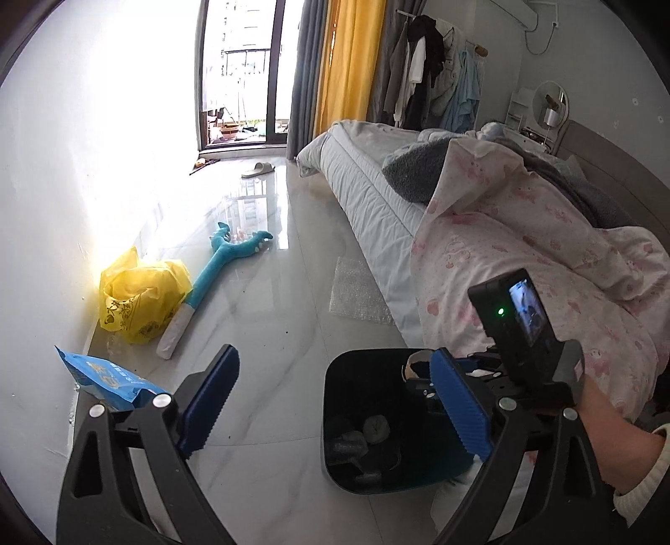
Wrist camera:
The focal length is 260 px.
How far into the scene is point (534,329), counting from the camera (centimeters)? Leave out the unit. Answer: 13.8
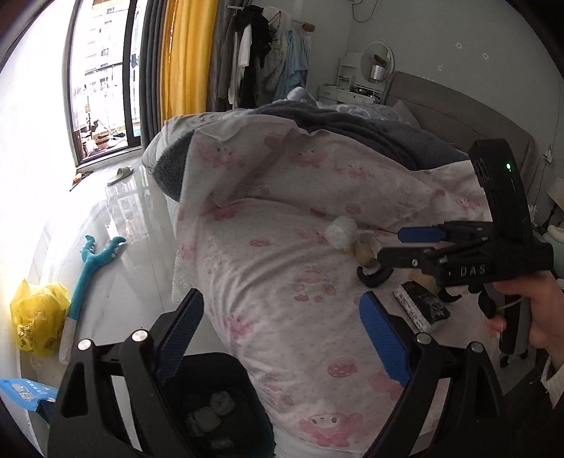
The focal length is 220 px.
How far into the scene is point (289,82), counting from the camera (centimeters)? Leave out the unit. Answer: 165.6
